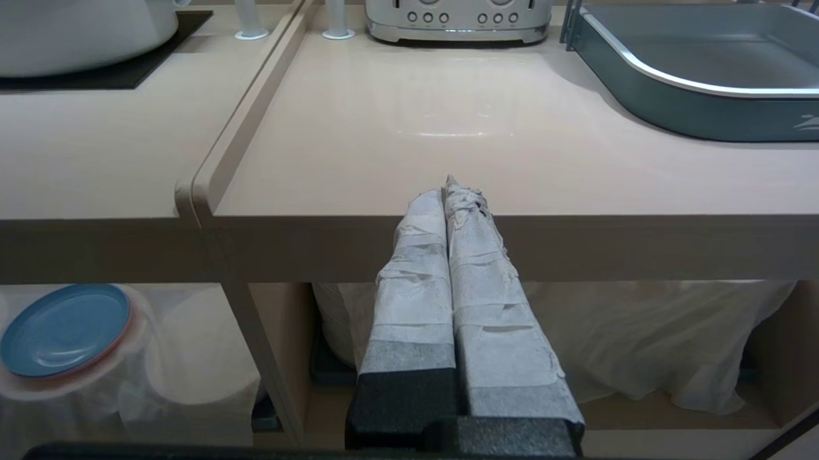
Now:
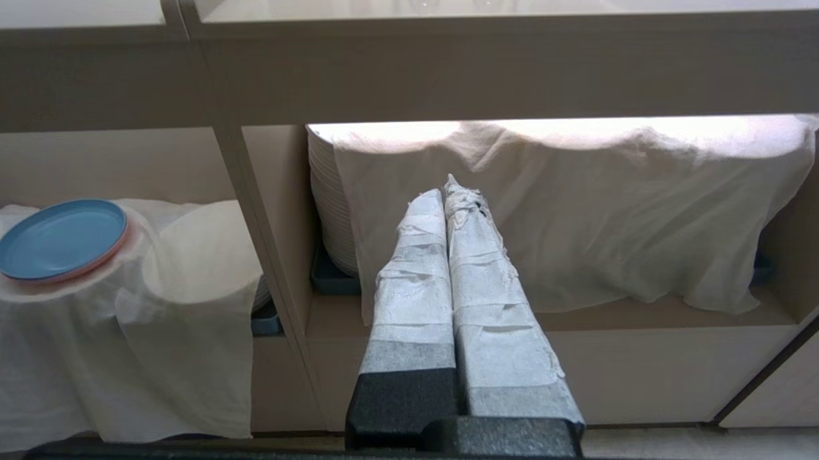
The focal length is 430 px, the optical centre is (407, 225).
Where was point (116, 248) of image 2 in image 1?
[120, 338]
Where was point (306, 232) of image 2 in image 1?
[306, 330]
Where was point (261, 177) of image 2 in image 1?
[265, 315]
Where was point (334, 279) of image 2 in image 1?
[333, 373]
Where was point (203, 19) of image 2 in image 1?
[214, 213]
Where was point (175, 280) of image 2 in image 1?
[177, 376]
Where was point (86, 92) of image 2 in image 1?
[100, 262]
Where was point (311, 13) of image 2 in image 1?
[317, 205]
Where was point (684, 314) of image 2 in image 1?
[671, 414]
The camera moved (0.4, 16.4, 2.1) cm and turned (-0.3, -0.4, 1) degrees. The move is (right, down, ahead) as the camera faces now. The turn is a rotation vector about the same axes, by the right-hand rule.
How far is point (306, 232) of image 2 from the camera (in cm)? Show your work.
In image 1: (306, 330)
Lens distortion: small
Corrected for the turn = (306, 330) rotated by (0.3, 0.4, -1) degrees = (311, 329)
Disparity in y = 329 − 232 = 97 px
Pixels from centre = 329 − 225 = 104 px
Depth = (focal length × move down − pixels from centre × move ahead) ÷ disparity = (430 × 16.4 − 104 × 2.1) ÷ 97 = (7052 − 218.4) ÷ 97 = 6833.6 ÷ 97 = 70.4 cm
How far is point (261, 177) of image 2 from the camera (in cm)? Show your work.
In image 1: (265, 315)
Lens distortion: small
Corrected for the turn = (265, 315) rotated by (0.3, 0.4, -1) degrees = (270, 315)
Disparity in y = 315 − 177 = 138 px
Pixels from centre = 315 − 225 = 90 px
Depth = (focal length × move down − pixels from centre × move ahead) ÷ disparity = (430 × 16.4 − 90 × 2.1) ÷ 138 = (7052 − 189) ÷ 138 = 6863 ÷ 138 = 49.7 cm
